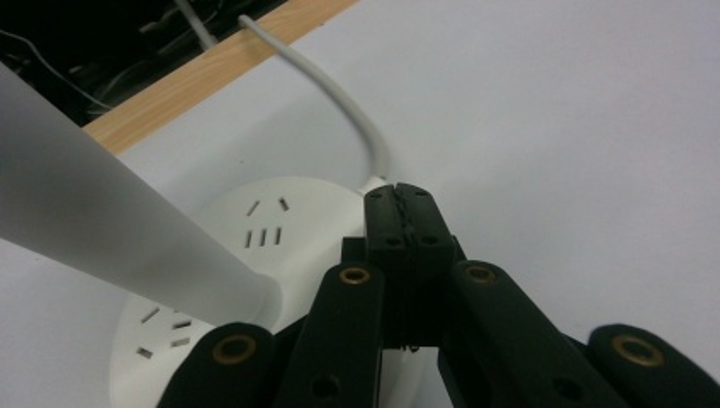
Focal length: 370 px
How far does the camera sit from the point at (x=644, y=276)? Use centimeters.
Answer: 13.1
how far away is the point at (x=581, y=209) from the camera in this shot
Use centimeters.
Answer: 14.9
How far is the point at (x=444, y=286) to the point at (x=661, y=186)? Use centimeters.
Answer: 12.4
